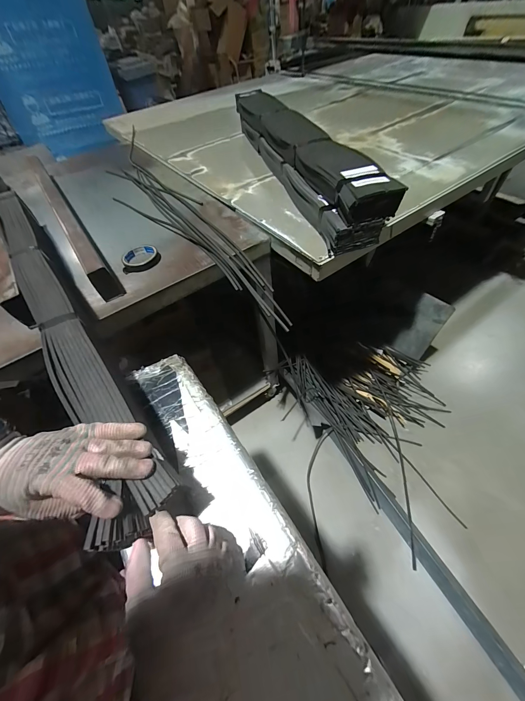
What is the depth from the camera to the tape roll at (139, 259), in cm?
69.3
